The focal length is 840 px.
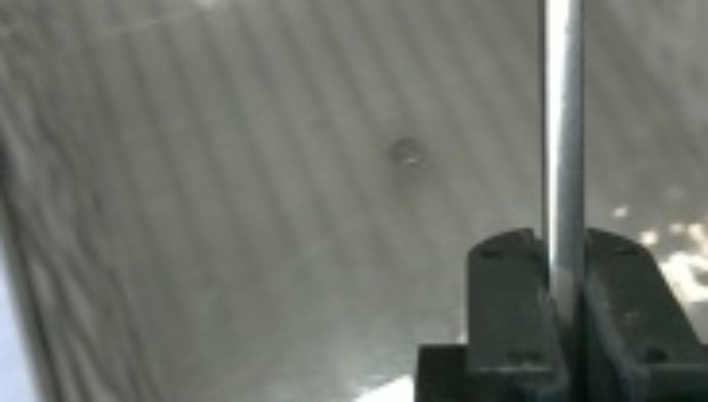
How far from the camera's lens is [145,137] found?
0.752 feet

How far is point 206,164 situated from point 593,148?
10.1 cm

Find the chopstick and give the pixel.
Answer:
(562, 28)

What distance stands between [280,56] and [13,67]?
2.90 inches

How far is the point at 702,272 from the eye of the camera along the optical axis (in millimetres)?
200

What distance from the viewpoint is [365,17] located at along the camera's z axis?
0.242 metres

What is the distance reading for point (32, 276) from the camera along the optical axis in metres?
0.133

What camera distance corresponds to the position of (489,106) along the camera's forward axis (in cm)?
22.6

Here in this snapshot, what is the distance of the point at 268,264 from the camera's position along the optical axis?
210 mm

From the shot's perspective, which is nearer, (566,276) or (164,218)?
(566,276)

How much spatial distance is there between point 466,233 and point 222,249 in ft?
0.197

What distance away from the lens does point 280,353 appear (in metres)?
0.199

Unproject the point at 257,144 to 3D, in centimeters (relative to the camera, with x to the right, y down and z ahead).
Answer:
(-2.4, -1.4, 22.5)

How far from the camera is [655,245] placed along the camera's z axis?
204 mm

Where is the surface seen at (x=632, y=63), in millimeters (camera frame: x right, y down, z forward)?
(78, -39, 228)

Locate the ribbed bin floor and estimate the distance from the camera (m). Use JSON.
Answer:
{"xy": [299, 160], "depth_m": 0.223}

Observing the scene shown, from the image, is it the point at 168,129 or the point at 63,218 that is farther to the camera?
the point at 168,129

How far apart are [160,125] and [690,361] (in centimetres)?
18.0

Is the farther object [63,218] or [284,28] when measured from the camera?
[284,28]
